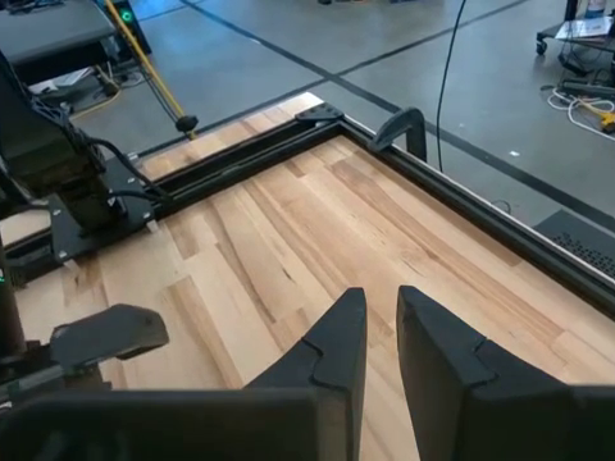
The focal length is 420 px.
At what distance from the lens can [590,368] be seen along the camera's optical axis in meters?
0.31

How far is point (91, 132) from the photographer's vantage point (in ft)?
10.04

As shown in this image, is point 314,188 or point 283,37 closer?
point 314,188

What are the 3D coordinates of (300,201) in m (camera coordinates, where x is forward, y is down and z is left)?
(0.552, -0.038, 0.008)

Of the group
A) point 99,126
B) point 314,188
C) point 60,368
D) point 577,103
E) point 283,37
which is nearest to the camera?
point 60,368

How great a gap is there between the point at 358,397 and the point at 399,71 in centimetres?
307.7

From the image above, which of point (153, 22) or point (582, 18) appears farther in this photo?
point (153, 22)

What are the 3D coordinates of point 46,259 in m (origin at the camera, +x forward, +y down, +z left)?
(0.544, 0.036, 0.323)

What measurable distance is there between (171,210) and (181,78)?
3323mm

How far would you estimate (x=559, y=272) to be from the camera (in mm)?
373

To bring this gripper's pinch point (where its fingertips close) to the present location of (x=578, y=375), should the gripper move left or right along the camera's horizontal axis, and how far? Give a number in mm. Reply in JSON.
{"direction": "right", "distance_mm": 197}

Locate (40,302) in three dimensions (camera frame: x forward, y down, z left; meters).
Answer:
(0.512, 0.085, 0.312)

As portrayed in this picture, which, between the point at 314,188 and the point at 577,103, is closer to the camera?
the point at 314,188

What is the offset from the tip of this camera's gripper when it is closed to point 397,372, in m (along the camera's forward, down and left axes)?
(0.242, 0.102, -0.058)

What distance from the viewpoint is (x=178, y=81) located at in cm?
351.5

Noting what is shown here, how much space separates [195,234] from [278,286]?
15.7 centimetres

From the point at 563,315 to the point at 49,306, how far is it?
549 millimetres

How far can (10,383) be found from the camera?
0.20m

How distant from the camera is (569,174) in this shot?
1712 mm

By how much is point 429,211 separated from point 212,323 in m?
0.27

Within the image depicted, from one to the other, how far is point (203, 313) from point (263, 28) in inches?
167.68

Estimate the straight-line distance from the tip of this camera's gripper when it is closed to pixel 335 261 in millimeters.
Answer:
353

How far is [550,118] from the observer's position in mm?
2052

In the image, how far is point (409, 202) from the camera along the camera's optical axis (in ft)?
1.66

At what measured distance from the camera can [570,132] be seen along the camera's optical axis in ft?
6.33

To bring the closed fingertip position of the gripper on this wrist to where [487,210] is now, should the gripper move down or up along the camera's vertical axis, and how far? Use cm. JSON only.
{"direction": "up", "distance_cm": 4.1}

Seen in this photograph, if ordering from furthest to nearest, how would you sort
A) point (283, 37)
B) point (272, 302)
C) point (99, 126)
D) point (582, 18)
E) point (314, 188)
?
point (283, 37), point (99, 126), point (582, 18), point (314, 188), point (272, 302)
